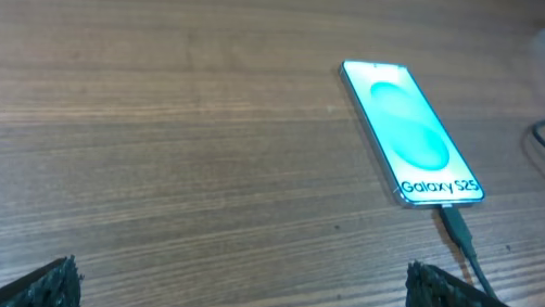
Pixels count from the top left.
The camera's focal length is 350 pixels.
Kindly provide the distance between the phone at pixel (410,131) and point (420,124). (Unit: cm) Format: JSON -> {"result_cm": 1.5}
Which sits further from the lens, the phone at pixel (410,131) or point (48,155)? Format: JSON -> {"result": "phone at pixel (410,131)"}
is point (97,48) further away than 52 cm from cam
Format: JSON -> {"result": false}
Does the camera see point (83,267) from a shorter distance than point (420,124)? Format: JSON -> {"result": true}
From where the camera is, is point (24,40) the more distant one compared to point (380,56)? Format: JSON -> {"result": false}
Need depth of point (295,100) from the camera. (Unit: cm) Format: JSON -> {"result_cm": 27.8}
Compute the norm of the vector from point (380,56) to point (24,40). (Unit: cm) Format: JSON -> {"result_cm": 30.7}
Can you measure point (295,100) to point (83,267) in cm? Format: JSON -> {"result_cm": 18.6}
